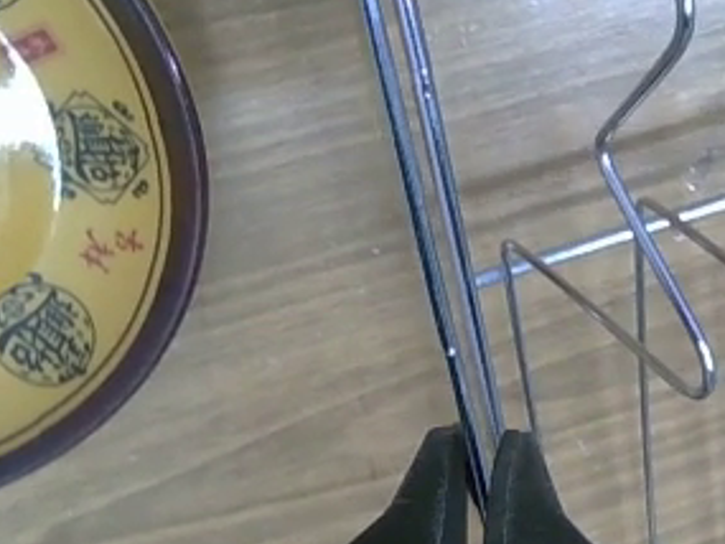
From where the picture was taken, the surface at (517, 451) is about 0.129 metres away.
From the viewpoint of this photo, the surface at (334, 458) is 0.264 metres away.
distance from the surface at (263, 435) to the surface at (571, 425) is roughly 0.085 metres
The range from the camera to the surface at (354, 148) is 0.221 metres.
